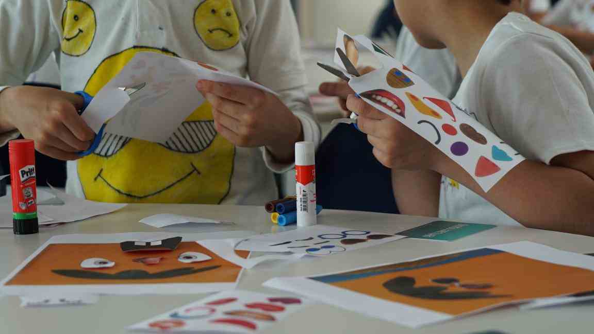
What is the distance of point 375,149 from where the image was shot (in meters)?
0.95

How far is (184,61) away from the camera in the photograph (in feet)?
3.14

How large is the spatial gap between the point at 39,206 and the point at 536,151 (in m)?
0.77

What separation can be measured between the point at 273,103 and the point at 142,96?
0.73 feet

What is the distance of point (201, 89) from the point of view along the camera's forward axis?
1060 millimetres

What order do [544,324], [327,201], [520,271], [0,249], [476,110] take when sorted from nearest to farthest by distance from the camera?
[544,324]
[520,271]
[0,249]
[476,110]
[327,201]

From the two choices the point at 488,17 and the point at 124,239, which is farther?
the point at 488,17

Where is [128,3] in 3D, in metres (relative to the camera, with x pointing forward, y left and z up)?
(1.26, 0.32, 0.31)

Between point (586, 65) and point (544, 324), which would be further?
point (586, 65)

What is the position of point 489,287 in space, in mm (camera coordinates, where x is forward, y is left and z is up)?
(637, -185, -116)

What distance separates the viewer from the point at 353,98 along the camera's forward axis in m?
0.92

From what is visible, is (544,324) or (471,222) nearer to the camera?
(544,324)

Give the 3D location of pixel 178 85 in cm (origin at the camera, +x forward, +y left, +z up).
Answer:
(109, 19, 13)

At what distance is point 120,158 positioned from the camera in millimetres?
1275

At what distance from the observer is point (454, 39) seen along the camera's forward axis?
1174 mm

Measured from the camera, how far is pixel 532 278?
2.17 feet

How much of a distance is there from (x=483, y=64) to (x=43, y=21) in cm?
82

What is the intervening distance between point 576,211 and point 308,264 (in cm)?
38

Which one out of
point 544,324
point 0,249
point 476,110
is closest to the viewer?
point 544,324

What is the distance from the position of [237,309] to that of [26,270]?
0.96ft

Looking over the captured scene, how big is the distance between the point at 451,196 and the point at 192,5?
616mm

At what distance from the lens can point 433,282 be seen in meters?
0.65

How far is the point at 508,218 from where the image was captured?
104 centimetres
